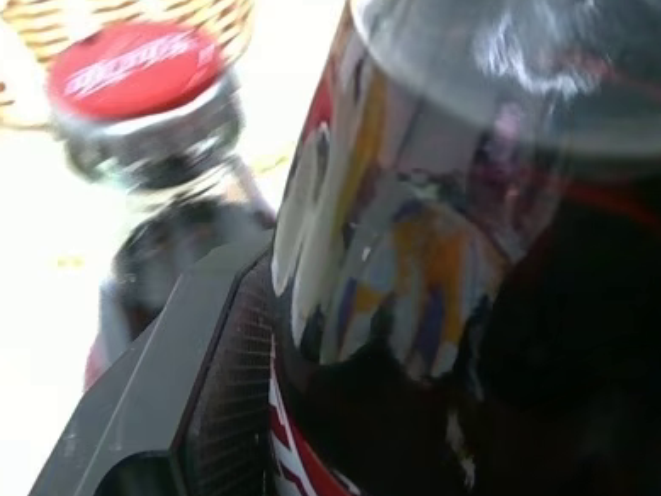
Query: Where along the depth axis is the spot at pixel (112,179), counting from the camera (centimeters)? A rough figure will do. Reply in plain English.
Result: In camera coordinates, the spot at pixel (112,179) has a depth of 11 cm.
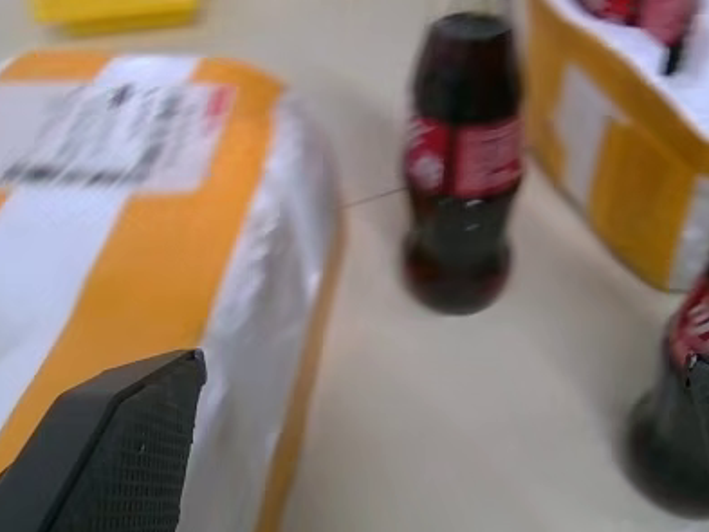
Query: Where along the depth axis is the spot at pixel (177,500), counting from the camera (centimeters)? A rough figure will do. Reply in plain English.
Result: In camera coordinates, the spot at pixel (177,500) has a depth of 9 cm.
